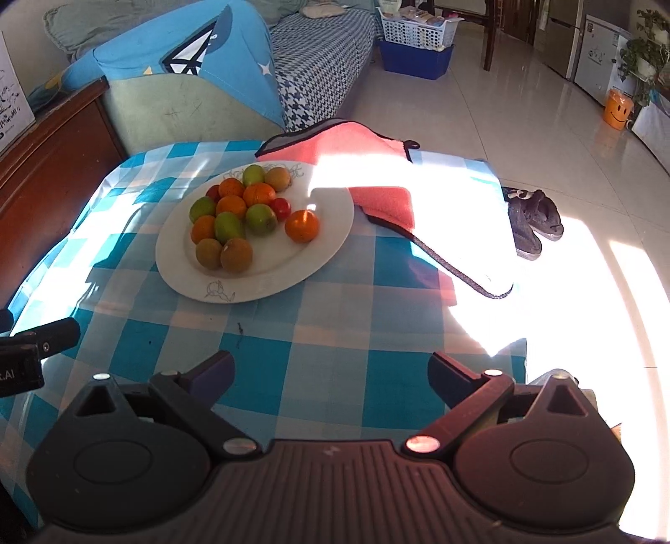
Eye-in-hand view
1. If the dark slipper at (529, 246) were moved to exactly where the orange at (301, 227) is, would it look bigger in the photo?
Yes
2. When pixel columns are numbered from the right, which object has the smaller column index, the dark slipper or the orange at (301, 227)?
The dark slipper
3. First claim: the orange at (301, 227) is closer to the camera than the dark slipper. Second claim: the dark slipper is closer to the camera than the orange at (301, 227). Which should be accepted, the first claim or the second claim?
The first claim
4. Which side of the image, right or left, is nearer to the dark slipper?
Right
